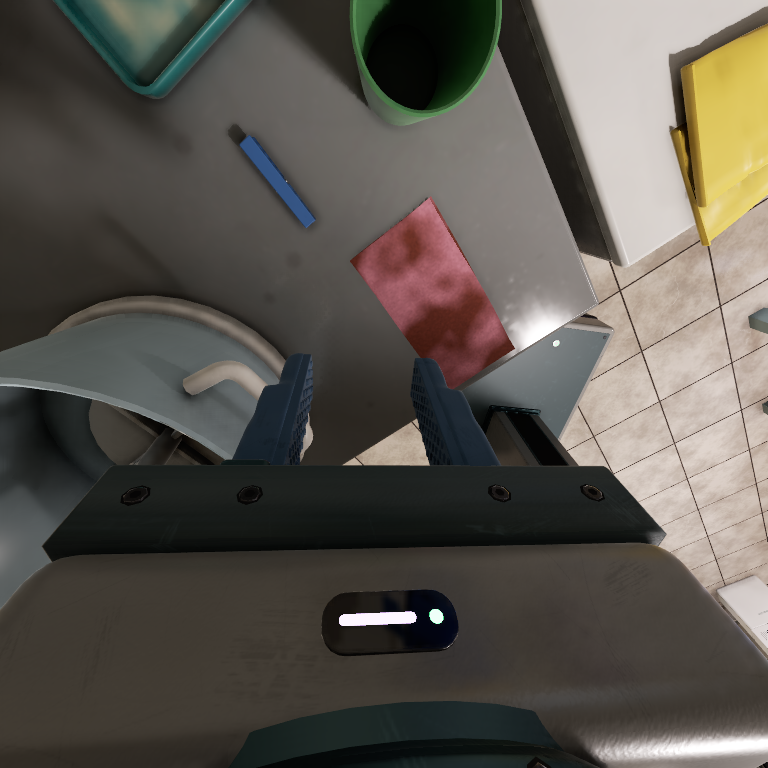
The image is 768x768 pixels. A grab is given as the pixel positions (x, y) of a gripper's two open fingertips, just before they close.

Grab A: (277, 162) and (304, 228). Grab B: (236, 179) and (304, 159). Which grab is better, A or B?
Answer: B

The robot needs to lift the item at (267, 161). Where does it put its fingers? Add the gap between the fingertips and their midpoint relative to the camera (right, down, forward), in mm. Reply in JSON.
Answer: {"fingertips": [[266, 198], [297, 169]], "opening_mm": 34, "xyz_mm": [-83, -163, 284]}

